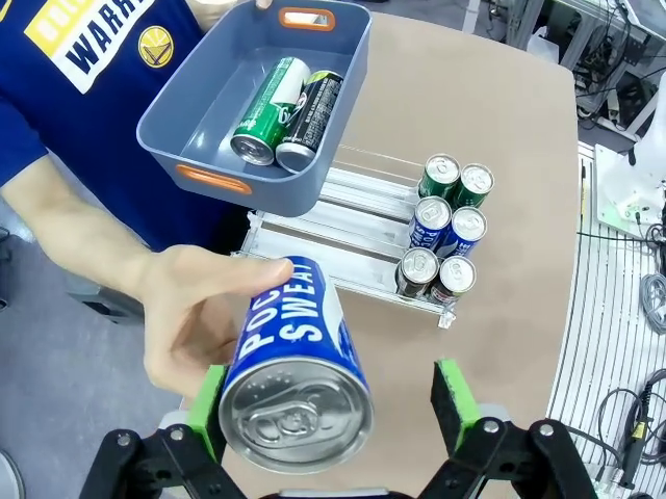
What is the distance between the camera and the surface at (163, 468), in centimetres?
7.9
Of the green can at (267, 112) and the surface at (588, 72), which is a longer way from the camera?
surface at (588, 72)
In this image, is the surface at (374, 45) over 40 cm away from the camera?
Yes
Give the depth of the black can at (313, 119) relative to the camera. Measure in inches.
14.3
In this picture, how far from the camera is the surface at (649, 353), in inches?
25.7
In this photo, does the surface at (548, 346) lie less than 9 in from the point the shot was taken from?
No
